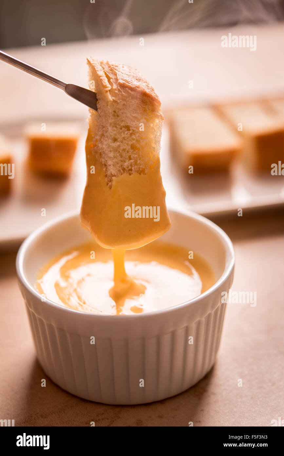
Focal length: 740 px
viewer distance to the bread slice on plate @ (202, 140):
48.7 centimetres
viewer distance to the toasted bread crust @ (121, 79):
27.2 centimetres
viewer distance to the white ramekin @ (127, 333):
28.4 centimetres
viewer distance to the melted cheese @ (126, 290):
31.8 centimetres
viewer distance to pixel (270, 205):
43.2 centimetres
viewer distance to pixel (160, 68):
57.3 centimetres
